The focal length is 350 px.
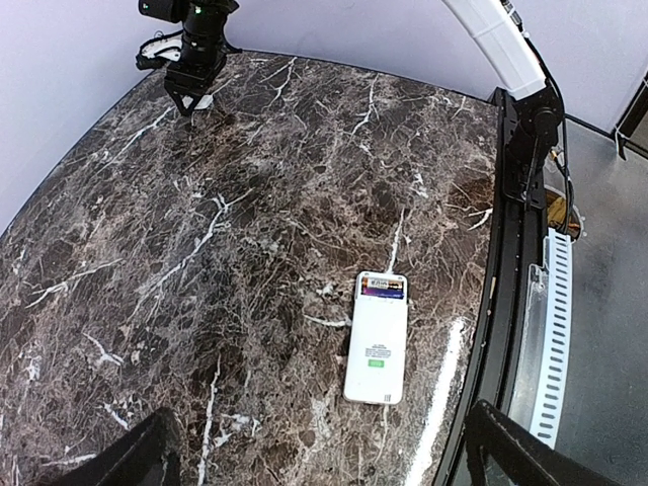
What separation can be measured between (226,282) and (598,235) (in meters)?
0.52

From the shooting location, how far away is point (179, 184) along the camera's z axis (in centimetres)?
45.7

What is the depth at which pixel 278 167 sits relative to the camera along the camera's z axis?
46.7 centimetres

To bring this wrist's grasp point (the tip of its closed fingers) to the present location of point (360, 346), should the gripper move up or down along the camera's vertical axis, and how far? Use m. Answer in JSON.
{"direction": "down", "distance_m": 0.043}

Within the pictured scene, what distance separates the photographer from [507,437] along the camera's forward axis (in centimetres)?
6.7

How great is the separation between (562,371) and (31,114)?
0.87 metres

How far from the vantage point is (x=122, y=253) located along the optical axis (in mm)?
400

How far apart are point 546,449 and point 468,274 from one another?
340 millimetres

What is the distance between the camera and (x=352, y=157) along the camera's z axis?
476 millimetres

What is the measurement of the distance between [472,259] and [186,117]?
1.619 feet

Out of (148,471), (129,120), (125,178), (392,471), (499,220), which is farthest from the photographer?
(129,120)

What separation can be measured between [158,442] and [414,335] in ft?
0.99

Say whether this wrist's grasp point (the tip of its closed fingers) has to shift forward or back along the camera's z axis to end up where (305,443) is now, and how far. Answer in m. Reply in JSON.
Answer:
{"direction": "forward", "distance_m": 0.195}

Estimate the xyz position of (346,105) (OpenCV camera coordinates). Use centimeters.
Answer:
(5.2, -22.9, 54.3)

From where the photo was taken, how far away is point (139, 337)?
0.34 metres

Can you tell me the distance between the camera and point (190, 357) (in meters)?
0.33

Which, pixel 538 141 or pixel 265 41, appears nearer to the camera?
pixel 538 141

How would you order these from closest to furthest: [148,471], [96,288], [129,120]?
[148,471] → [96,288] → [129,120]

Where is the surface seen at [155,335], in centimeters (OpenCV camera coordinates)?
(-17.5, 9.9, 34.3)

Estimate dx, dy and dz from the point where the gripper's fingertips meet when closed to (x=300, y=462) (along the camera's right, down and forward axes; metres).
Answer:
(-0.017, 0.147, 0.185)

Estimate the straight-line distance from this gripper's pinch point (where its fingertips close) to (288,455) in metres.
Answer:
0.24

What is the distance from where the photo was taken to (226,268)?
1.269ft

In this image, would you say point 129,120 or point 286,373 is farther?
point 129,120

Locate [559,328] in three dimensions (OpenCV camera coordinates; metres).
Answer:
(0.286, 0.099, 0.331)

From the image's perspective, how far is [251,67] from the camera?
24.49 inches

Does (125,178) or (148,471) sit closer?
(148,471)

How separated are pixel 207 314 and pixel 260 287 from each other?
6.6 centimetres
